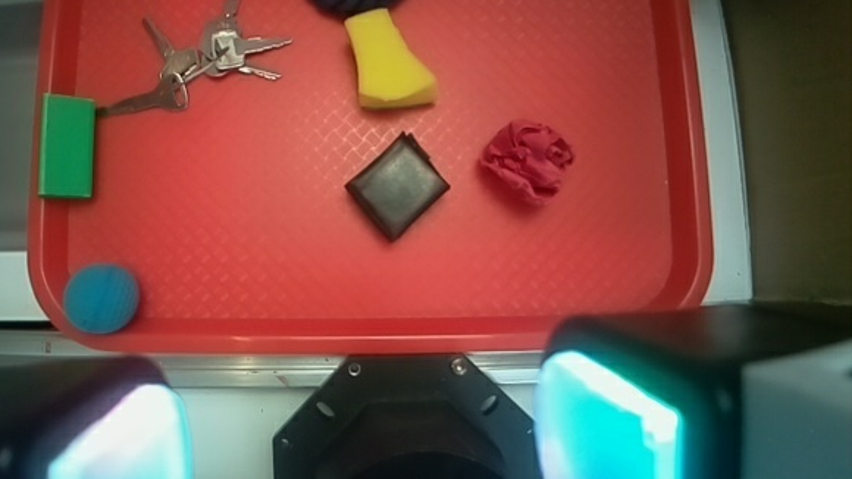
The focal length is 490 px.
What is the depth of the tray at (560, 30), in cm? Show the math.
Physical span ≈ 35.5 cm
Edge pixels: (141, 113), (699, 113)
Apparent span = 699 − 141 = 558 px
Distance = focal length × physical span / apparent span = 490 × 35.5 / 558 = 31.2 cm
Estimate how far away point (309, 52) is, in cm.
31.0
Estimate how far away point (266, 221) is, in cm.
29.9
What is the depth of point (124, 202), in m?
0.30
